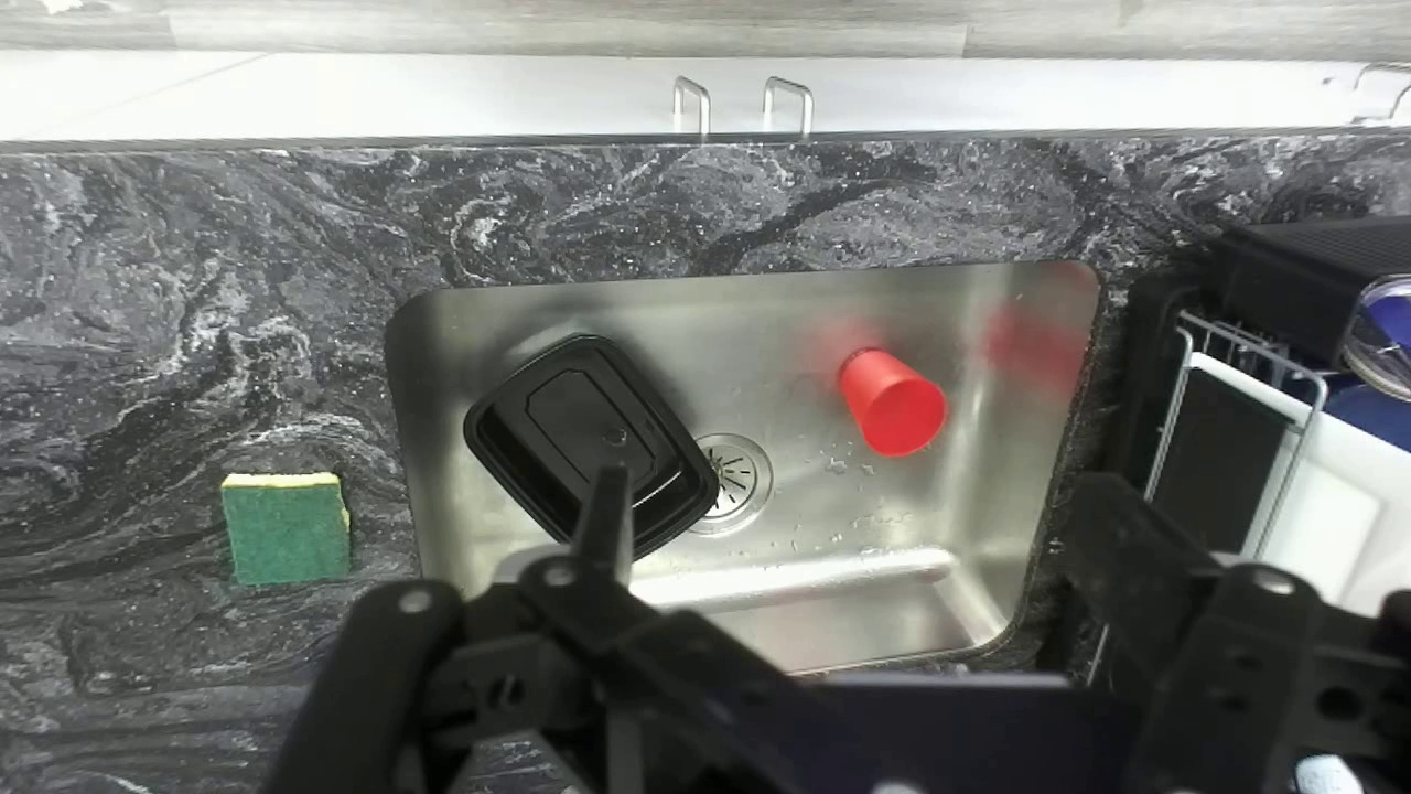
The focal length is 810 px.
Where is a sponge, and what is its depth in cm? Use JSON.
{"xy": [290, 533], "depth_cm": 54.5}
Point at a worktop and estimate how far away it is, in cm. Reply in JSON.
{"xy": [122, 308], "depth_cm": 46.9}
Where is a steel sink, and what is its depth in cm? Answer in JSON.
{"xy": [773, 343], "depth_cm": 72.1}
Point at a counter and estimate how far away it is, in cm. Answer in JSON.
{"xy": [221, 308], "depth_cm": 47.9}
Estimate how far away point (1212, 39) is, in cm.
64.5
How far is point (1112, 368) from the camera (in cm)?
63.5
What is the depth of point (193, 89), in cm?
47.1
